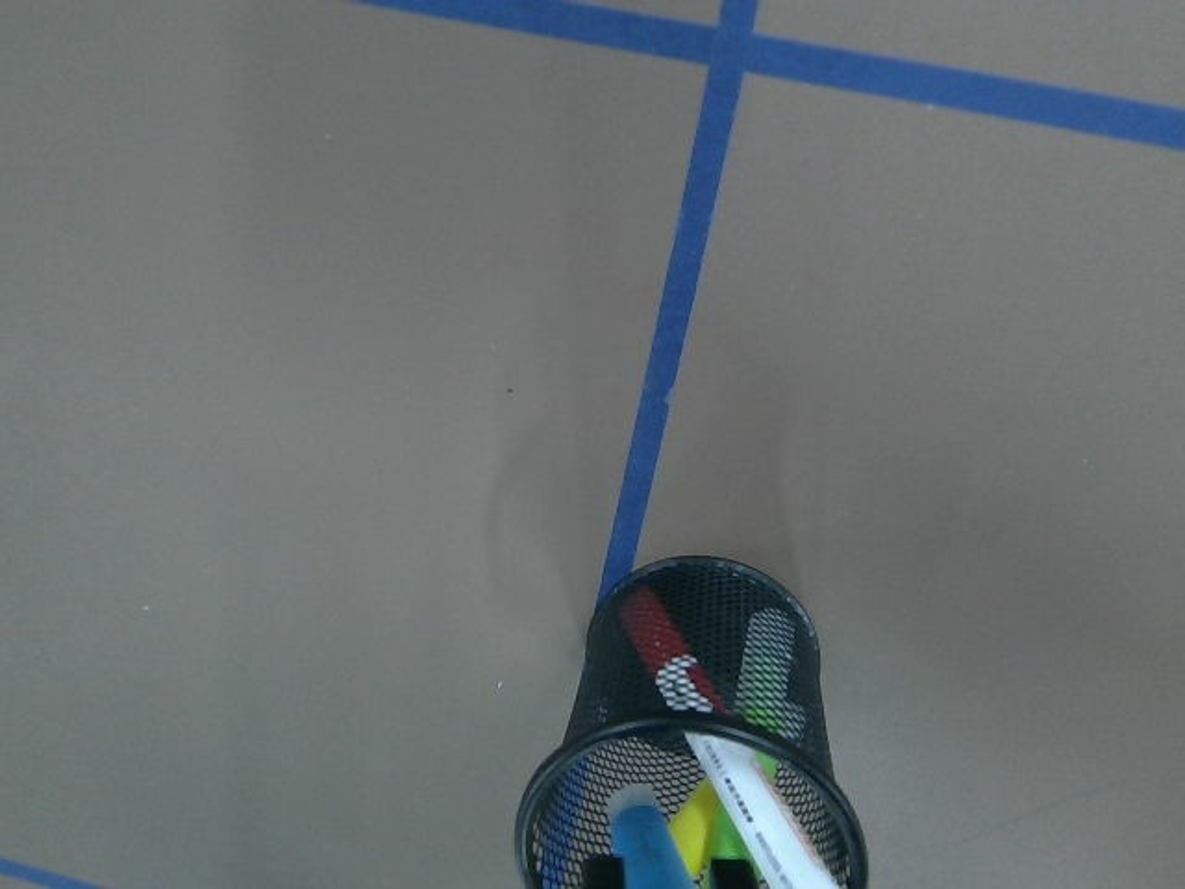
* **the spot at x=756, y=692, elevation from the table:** 2 inches
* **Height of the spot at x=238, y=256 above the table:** 0 inches
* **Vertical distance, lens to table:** 11 inches
